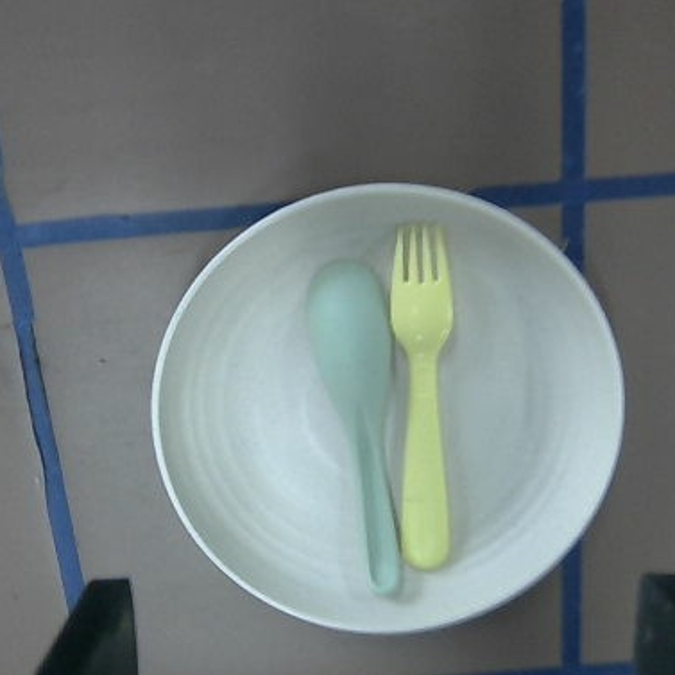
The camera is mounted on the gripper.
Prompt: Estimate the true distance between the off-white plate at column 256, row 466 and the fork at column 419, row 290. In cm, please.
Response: Approximately 10.8 cm.

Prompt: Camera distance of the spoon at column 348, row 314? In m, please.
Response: 0.349 m from the camera.

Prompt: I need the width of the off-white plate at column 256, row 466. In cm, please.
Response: Close to 19.5 cm.

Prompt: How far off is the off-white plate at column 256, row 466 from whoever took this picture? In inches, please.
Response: I'd estimate 15.0 in.

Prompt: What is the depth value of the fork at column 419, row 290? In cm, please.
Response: Looks like 34.7 cm.

